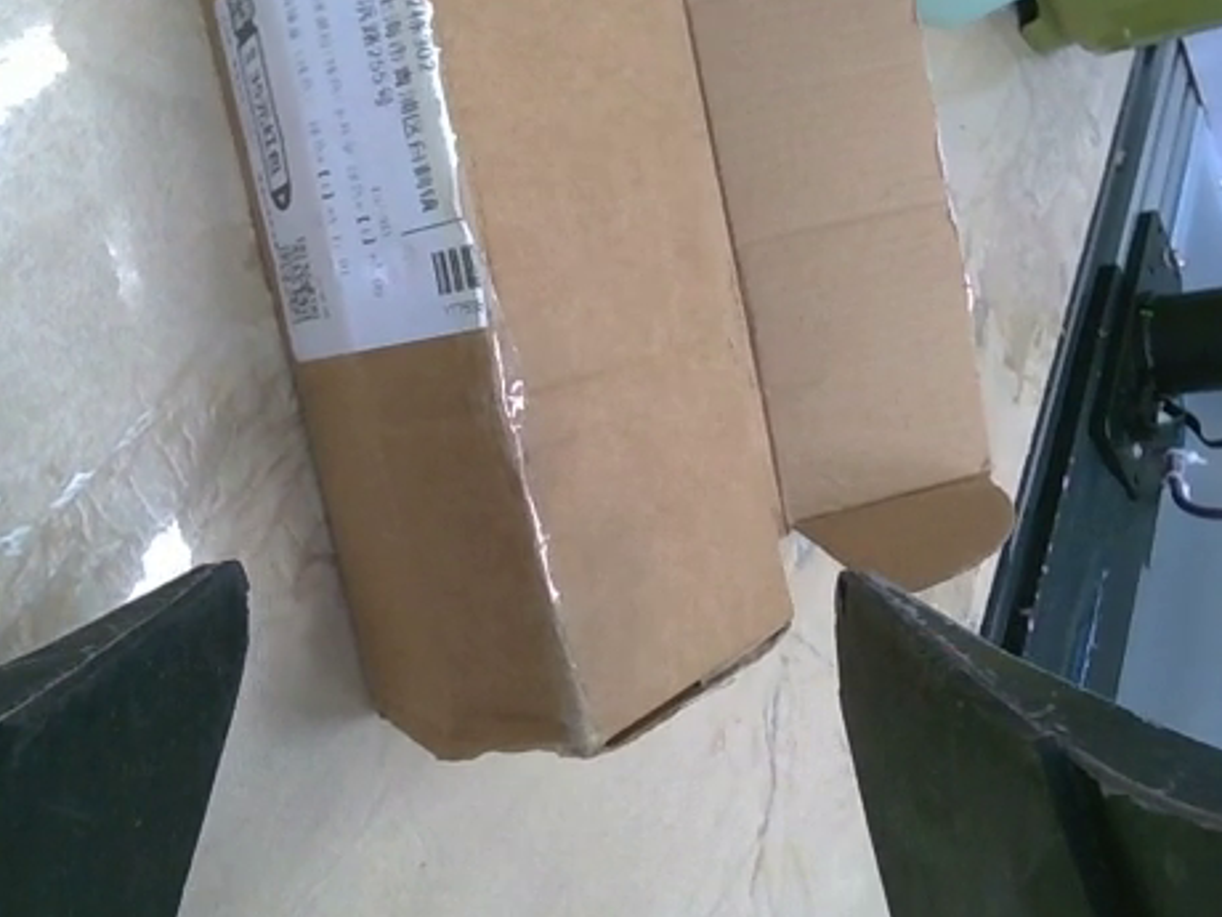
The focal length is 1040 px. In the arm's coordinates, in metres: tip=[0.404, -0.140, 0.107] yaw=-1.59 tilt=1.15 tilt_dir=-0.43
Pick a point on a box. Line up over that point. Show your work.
Box: pixel (450, 27)
Where the gripper would land: (244, 584)
Gap right in the image: about -0.002 m
Gap up in the image: about 0.094 m
Image right, in the arm's axes = (cos(yaw), sin(yaw)) = (cos(-1.59), sin(-1.59)) = (-0.019, -1.000)
Image up, in the arm's axes = (-sin(yaw), cos(yaw)) = (1.000, -0.019)
Move = gap right * image right + gap up * image up = -0.002 * (-0.019, -1.000) + 0.094 * (1.000, -0.019) = (0.094, 0.000) m
Goal = tip + move = (0.404, -0.140) + (0.094, 0.000) = (0.498, -0.140) m
Distance to move = sqrt(0.094^2 + 0.000^2) = 0.094 m
Lined up already (within 0.02 m)? 0.094 >= 0.02, so no
